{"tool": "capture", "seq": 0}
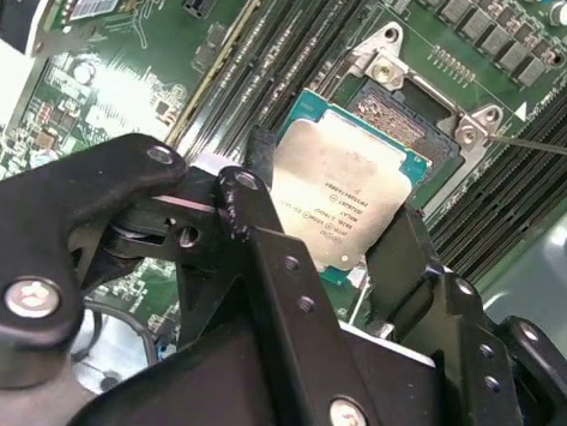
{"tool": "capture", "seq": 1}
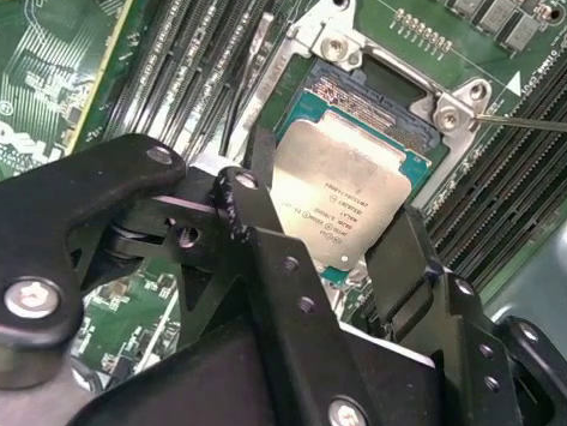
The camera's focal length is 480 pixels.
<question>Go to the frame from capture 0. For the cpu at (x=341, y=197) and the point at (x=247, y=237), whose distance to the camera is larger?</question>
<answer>the cpu at (x=341, y=197)</answer>
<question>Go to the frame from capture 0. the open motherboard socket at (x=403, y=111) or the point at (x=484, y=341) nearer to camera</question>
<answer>the point at (x=484, y=341)</answer>
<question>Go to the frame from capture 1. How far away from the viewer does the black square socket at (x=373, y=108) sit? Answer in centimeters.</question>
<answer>Approximately 16.3 centimeters.</answer>
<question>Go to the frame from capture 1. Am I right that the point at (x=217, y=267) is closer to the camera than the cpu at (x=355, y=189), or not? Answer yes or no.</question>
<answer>yes</answer>
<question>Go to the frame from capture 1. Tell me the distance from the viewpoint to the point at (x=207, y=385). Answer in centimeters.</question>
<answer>6.4 centimeters.</answer>
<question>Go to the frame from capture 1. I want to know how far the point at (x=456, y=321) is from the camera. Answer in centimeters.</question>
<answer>10.0 centimeters from the camera.</answer>
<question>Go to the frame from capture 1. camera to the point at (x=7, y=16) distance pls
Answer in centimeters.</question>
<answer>Looks like 15.5 centimeters.</answer>
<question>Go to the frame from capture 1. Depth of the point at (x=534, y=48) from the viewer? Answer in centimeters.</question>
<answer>Approximately 15.6 centimeters.</answer>
